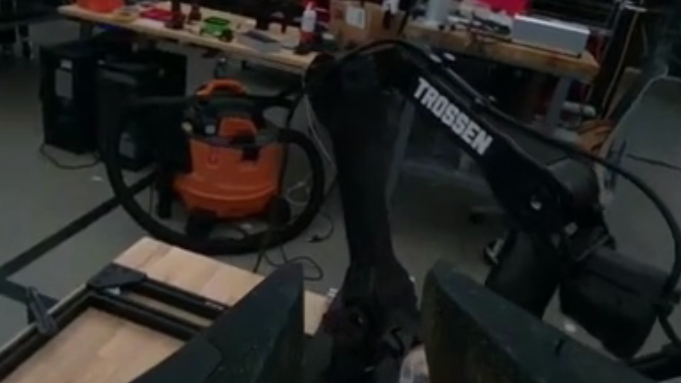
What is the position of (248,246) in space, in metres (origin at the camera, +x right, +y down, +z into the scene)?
(-0.427, 0.256, 2.657)

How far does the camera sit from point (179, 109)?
8.824 ft

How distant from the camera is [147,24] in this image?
10.105 ft

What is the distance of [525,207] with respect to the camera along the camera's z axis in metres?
0.497

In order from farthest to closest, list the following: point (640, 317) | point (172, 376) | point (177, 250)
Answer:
1. point (177, 250)
2. point (640, 317)
3. point (172, 376)

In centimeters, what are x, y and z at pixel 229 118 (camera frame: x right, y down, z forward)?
(-50.3, -32.8, 258.3)

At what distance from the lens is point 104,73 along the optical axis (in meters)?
2.961

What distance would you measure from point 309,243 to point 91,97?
145.8 centimetres

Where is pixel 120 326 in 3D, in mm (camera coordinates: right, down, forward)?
(-296, 182, 762)

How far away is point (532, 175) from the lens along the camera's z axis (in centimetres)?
49.2

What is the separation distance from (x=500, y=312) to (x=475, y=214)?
325.4 cm

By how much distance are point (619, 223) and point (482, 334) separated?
374.8 cm

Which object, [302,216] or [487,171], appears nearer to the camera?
[487,171]

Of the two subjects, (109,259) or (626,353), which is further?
(109,259)

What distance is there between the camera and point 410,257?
9.177 feet

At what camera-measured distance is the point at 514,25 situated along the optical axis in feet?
8.263

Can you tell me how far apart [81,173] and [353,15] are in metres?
1.695

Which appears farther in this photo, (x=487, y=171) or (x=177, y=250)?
(x=177, y=250)

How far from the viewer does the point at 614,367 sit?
66mm

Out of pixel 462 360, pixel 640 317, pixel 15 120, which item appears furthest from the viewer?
pixel 15 120

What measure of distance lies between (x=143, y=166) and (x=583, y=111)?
7.283 ft

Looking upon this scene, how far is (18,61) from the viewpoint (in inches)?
172.84

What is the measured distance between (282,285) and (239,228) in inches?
106.52
